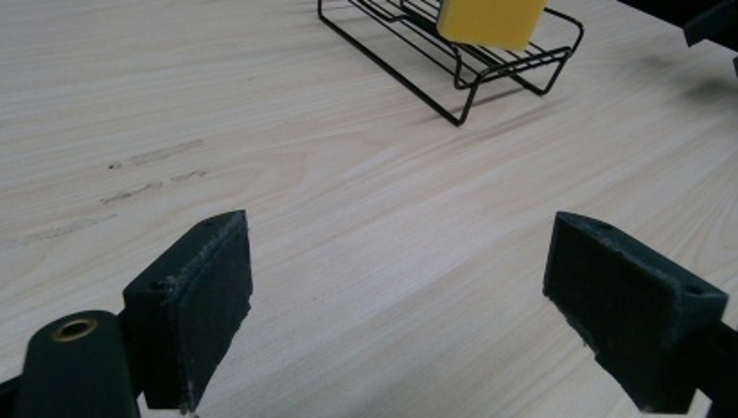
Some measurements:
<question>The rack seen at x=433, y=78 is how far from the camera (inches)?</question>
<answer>12.9 inches</answer>
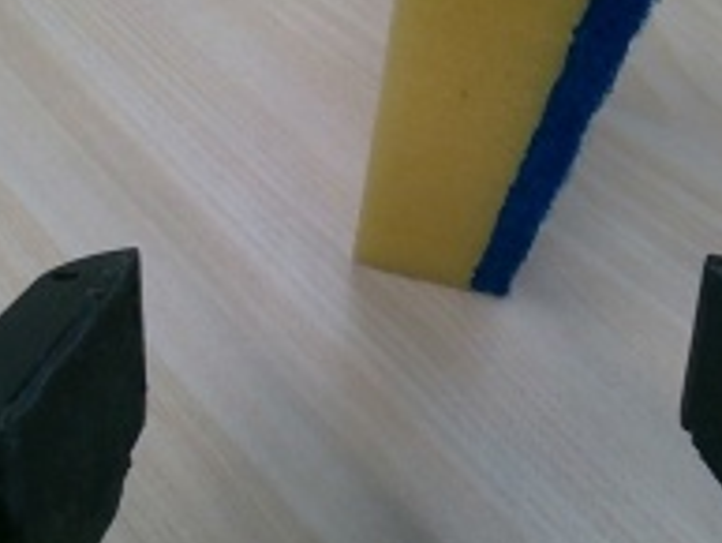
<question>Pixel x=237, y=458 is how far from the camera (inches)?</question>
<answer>6.0 inches</answer>
